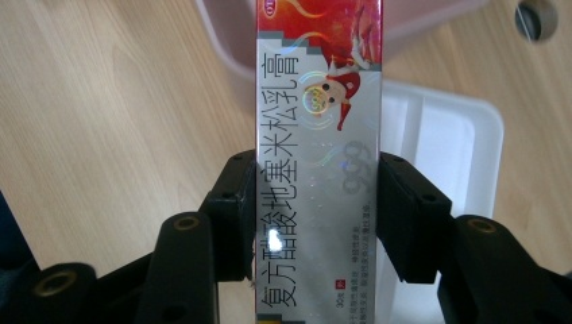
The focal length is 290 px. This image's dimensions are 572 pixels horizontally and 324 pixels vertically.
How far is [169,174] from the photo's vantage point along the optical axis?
25.0 centimetres

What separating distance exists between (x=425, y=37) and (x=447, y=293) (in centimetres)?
28.4

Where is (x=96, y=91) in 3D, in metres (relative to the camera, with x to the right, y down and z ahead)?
(-0.157, -0.059, 0.242)

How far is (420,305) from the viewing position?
0.279m

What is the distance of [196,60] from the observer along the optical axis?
254mm

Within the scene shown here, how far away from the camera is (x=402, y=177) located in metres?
0.074

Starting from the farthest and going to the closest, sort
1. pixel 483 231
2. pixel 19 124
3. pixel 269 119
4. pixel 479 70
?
pixel 479 70
pixel 19 124
pixel 269 119
pixel 483 231

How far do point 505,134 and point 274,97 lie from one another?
31.1 centimetres

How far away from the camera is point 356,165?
3.26 inches

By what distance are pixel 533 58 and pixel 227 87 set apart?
312mm

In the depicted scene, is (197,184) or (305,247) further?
(197,184)

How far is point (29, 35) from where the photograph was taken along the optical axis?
0.236 m

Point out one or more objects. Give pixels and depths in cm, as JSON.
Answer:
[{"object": "open pink box", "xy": [230, 46], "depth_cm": 25.7}, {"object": "white tray", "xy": [445, 127], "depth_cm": 28.6}]

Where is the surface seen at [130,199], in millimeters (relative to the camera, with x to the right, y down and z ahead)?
(-130, 31, 245)

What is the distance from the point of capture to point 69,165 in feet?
0.783

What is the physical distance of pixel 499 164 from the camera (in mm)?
294

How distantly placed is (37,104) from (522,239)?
1.533 ft

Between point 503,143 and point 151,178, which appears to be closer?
point 151,178
